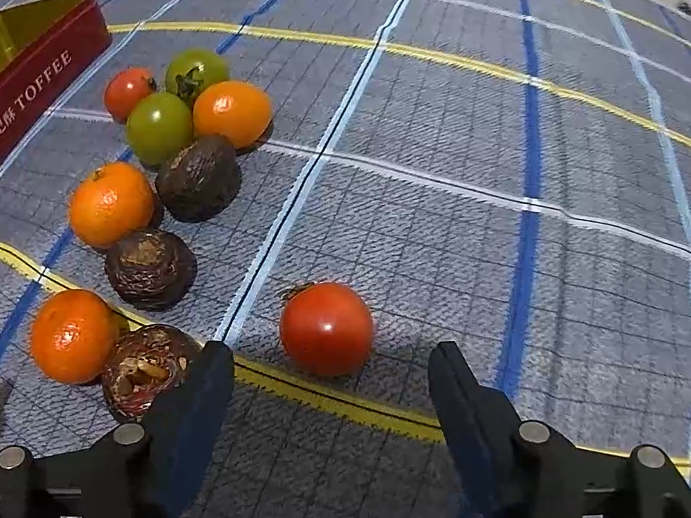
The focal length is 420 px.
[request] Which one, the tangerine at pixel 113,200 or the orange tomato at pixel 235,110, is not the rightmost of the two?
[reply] The tangerine.
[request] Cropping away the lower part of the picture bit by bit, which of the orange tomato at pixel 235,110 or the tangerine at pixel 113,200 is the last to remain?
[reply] The orange tomato.
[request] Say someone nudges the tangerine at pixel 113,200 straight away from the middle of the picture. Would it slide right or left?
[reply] Left.
